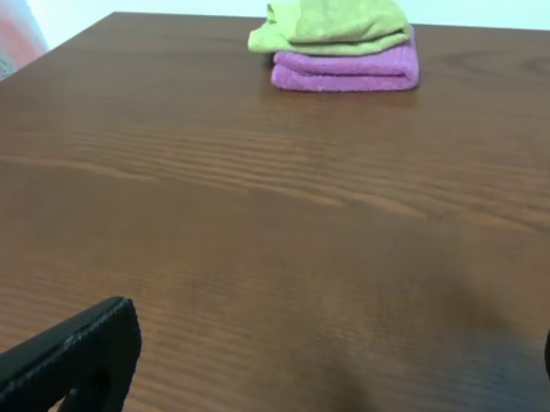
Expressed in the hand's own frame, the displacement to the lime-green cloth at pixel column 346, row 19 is 1 cm to the right, 0 cm up and 42 cm forward.
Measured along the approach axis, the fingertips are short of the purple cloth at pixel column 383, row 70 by 38 cm.
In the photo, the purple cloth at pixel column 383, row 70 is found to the right of the gripper.
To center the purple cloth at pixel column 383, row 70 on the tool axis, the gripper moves 4 cm to the right and 4 cm down.
